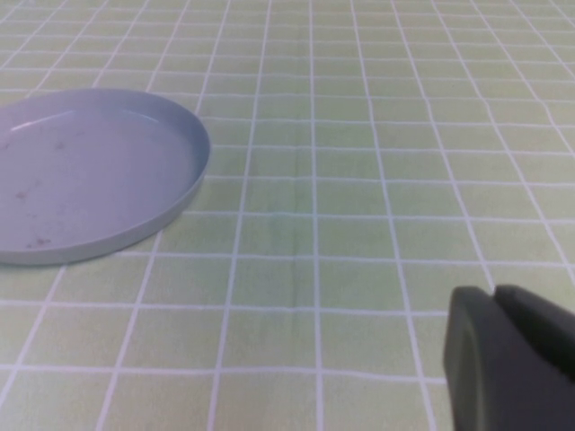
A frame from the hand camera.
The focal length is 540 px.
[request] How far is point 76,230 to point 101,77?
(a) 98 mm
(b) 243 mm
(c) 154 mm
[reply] (b)
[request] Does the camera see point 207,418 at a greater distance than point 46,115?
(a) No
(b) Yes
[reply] (a)
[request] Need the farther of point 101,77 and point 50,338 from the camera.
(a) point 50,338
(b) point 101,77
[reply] (b)
